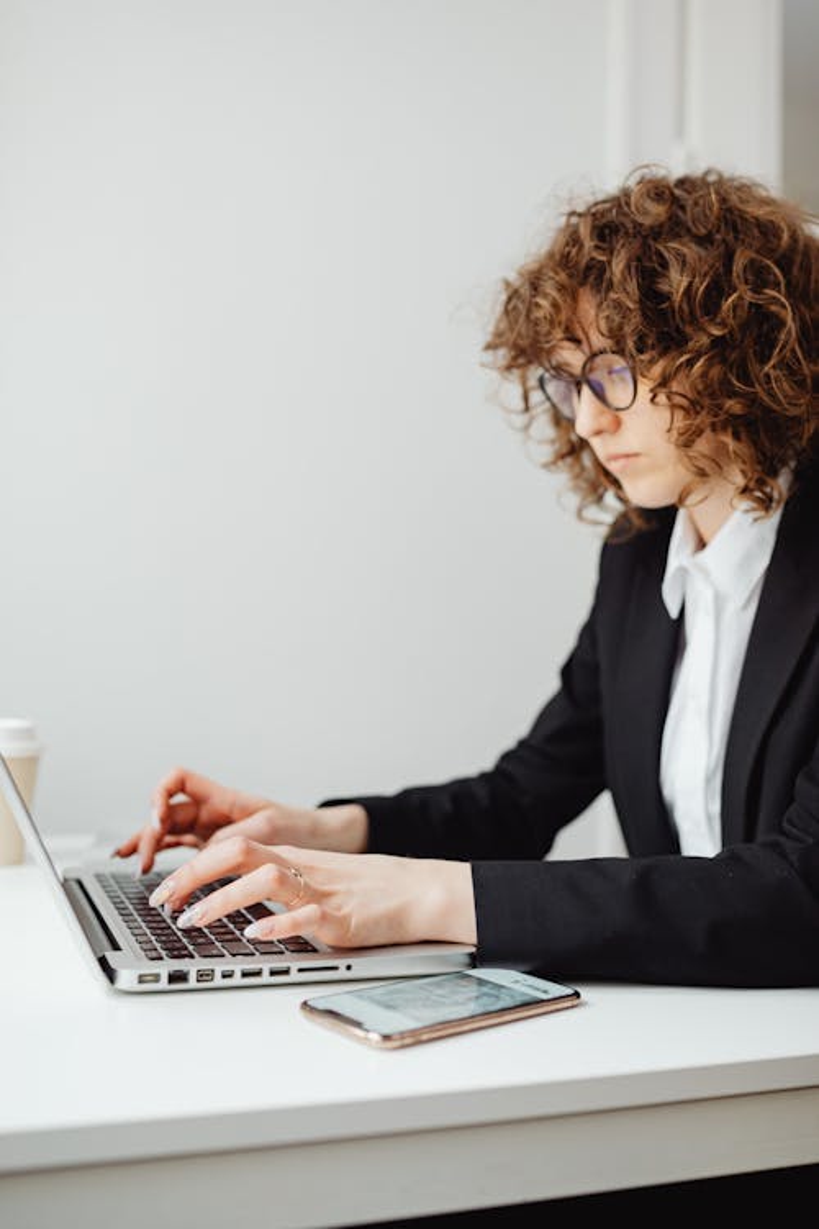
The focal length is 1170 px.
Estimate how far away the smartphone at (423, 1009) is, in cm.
72.4
